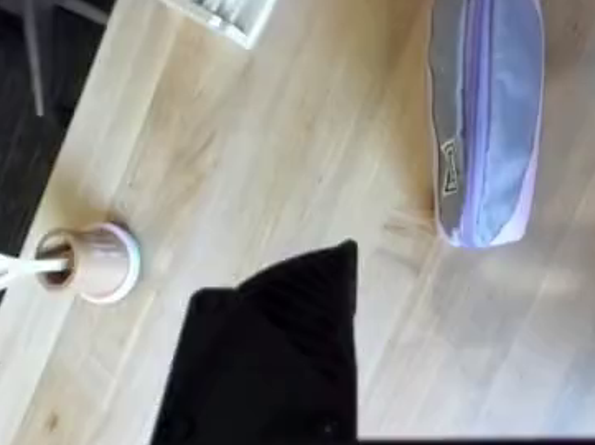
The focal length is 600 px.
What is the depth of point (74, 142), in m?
0.646
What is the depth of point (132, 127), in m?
0.619
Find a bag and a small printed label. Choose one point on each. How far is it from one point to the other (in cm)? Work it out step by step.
Bag: at (487, 22), depth ≈ 40.6 cm
Small printed label: at (450, 180), depth ≈ 43.4 cm
Gap across the image ≈ 10.6 cm
Depth gap = 43.4 - 40.6 = 2.8 cm
Distance = √(gap across the image² + depth gap²) = √(10.6² + 2.8²) = 11.0 cm
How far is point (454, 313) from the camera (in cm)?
49.4
